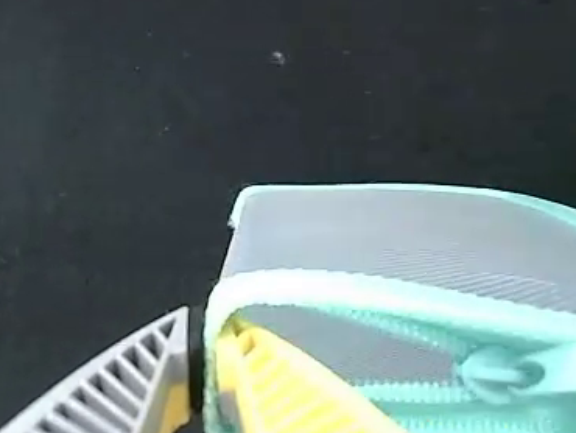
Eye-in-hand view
Input: What's the camera's distance to the spot at column 319, row 112? (Unit: centimeters) Write numbers in words.
Output: thirty-three centimetres
Input: Where along the depth axis is the spot at column 475, row 84, counting from the camera? (Unit: centimeters) Write numbers in words.
Output: thirty-four centimetres
Input: Depth of the spot at column 274, row 5 from the viewer? (Unit: centimeters) Write numbers in words.
Output: thirty-four centimetres
Input: is the camera less than 10 centimetres away from the spot at column 30, row 274
Output: nope
